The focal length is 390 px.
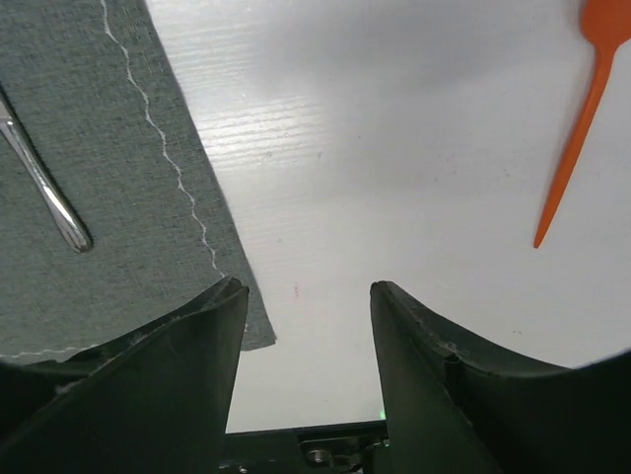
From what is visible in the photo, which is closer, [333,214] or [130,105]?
[130,105]

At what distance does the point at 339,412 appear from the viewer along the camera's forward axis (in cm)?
41.8

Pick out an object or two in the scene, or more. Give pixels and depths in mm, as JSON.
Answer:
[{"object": "orange spoon", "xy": [582, 118], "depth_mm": 218}, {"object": "mat", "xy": [258, 337], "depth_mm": 336}]

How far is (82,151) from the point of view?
0.756ft

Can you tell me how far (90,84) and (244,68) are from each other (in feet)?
0.276

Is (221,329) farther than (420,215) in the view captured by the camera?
No

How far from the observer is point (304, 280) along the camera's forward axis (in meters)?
0.297

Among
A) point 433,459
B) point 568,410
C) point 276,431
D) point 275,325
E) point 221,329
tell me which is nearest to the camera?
point 568,410

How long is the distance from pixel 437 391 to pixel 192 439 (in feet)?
0.179

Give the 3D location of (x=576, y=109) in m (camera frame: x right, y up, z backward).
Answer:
(0.150, 0.071, -0.219)

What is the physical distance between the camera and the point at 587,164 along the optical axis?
0.240m

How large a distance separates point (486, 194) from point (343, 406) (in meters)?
0.275

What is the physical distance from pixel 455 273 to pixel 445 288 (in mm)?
17

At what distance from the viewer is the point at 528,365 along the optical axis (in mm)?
65

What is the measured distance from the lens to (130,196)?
0.249 m

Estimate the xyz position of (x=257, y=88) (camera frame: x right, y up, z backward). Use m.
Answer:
(-0.030, 0.079, -0.210)

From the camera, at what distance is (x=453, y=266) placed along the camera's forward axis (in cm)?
29.1

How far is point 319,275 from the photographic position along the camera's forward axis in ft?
0.965
